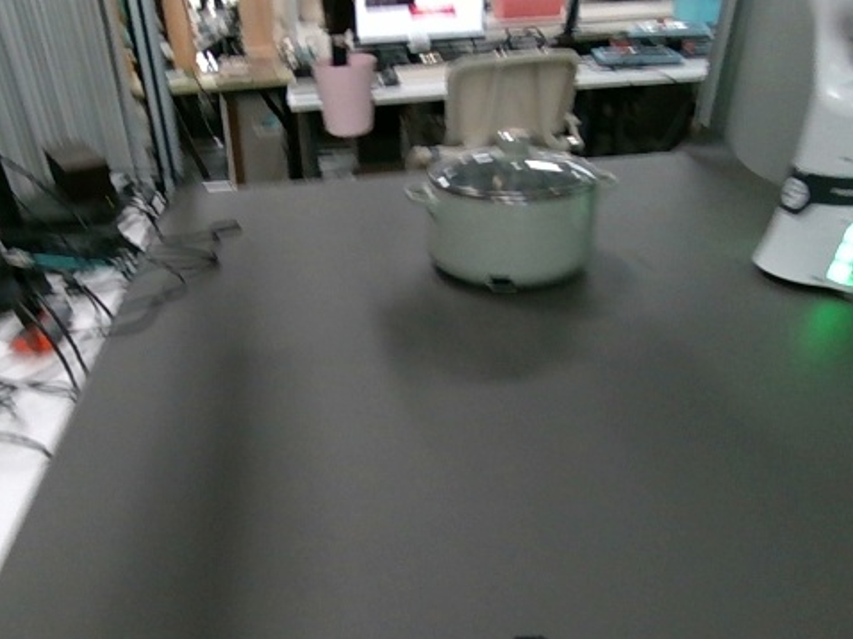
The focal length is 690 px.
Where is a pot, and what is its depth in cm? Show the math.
Location: (513, 207)
Opposite edges: (427, 180), (590, 247)
Size in pixels = sqrt((590 - 427)^2 + (247 - 180)^2) = 176 px
Physical size: about 25.0 cm
Distance from the camera = focal length * physical size / size in pixels = 690 * 25.0 / 176 = 98.0 cm
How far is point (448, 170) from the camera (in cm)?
98.4
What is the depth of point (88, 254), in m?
1.11
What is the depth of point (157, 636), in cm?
52.6
